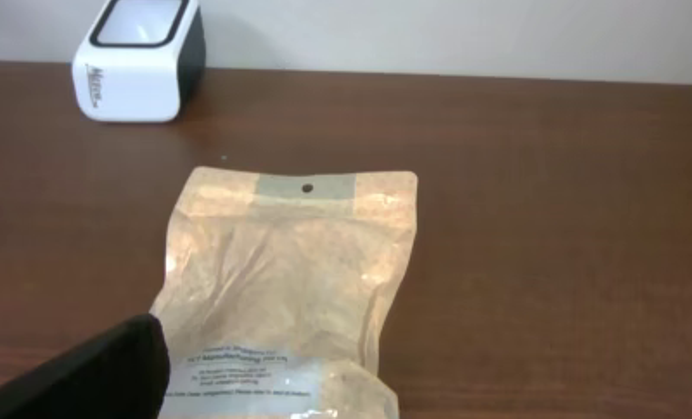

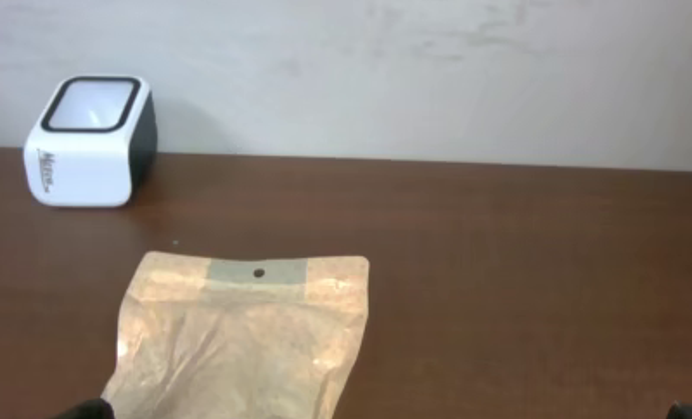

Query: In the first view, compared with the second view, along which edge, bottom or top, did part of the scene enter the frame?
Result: bottom
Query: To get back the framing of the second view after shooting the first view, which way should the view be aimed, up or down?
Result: up
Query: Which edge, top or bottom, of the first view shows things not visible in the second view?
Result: bottom
